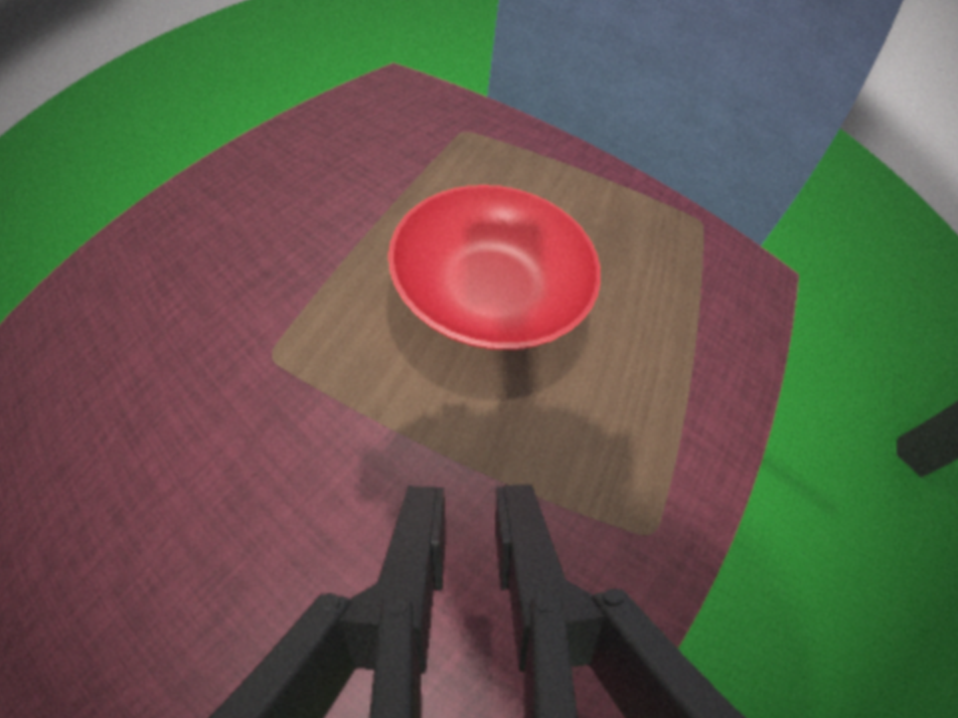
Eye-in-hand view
[INFO] gap fingertips the bowl at (493, 267): 0.201 m
[INFO] the surface at (161, 372) distance along gripper axis: 0.108 m
[INFO] planar fingertip move to the surface at (161, 372): left: 0.214 m; up: 0.007 m
[INFO] L/R offset from the fingertips to the surface at (299, 355): left: 0.110 m
